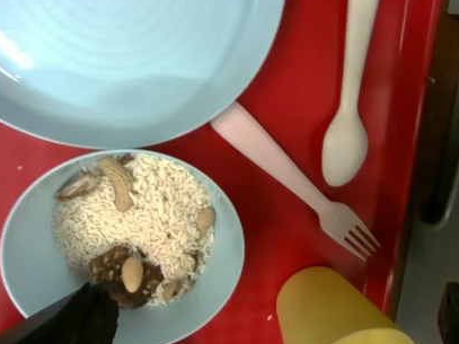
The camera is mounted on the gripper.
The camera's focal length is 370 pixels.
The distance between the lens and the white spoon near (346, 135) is 24 cm.
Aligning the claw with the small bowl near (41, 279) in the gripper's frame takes 13 cm to the left and 7 cm down.
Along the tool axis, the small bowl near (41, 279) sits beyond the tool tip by 8 cm.
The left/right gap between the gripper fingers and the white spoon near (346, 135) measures 5 cm to the right.
